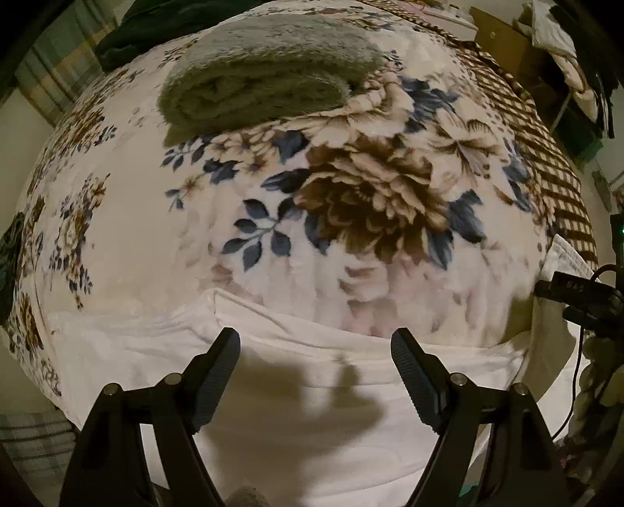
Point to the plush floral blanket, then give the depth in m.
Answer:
(371, 203), 0.22 m
